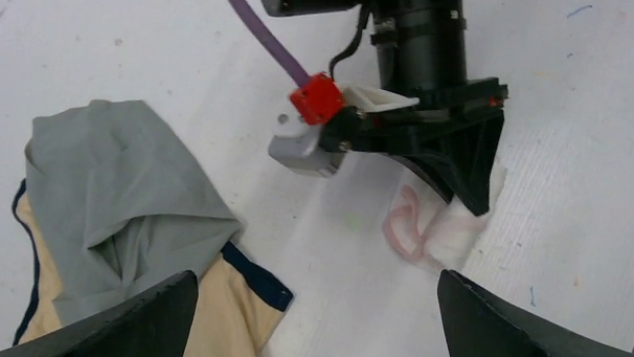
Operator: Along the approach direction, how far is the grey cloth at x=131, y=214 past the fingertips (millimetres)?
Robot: 147 mm
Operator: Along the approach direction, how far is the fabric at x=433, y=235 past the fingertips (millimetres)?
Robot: 124 mm
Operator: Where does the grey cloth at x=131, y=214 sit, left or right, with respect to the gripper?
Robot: left
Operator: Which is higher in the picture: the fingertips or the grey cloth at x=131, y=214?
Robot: the grey cloth at x=131, y=214
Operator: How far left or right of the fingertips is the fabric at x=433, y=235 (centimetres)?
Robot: 8.4 cm to the right
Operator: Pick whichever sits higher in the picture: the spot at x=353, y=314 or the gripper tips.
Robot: the gripper tips
